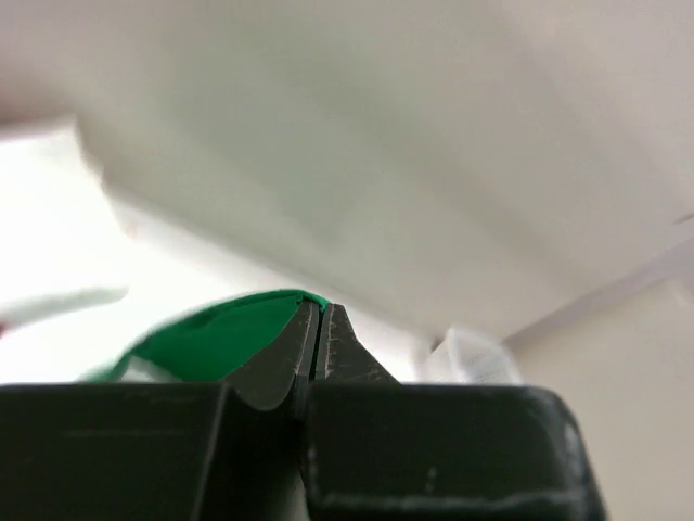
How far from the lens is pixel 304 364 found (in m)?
0.09

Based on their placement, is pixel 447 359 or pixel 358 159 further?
pixel 447 359

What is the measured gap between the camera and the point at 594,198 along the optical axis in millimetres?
721

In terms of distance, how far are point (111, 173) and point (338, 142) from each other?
33.2 cm

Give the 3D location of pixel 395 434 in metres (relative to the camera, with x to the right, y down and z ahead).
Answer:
(0.004, 0.013, 0.032)

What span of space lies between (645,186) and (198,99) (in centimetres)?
72.1

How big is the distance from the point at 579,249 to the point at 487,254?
0.606 ft

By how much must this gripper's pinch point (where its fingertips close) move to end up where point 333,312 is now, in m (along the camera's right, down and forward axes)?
(0.004, -0.002, -0.019)

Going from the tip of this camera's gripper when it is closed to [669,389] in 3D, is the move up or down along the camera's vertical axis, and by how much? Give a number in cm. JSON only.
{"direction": "down", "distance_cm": 22.2}

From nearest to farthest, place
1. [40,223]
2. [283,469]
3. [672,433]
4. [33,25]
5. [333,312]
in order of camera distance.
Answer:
1. [283,469]
2. [333,312]
3. [33,25]
4. [40,223]
5. [672,433]

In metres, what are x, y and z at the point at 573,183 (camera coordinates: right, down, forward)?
(0.385, -0.132, 0.694)

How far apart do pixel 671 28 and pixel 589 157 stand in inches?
7.34

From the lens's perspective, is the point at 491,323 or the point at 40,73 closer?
the point at 40,73

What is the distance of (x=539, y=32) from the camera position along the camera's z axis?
508mm

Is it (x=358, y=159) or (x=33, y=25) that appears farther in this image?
(x=358, y=159)

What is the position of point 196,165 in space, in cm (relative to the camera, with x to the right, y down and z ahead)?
(-20.5, -14.3, 61.2)

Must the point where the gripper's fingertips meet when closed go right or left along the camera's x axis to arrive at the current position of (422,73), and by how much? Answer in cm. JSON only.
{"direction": "right", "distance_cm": 11.1}

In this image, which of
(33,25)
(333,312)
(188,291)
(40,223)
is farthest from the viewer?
(188,291)

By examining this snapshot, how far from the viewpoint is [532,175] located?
67.2cm

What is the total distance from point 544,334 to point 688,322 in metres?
0.29

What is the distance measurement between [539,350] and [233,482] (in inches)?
44.48

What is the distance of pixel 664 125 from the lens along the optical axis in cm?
62.1

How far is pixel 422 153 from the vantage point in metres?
0.62

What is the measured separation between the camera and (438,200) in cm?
69.5

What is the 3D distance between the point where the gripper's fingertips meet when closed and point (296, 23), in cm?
44.3

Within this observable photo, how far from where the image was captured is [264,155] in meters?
0.61

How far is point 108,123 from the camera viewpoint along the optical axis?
1.815 ft
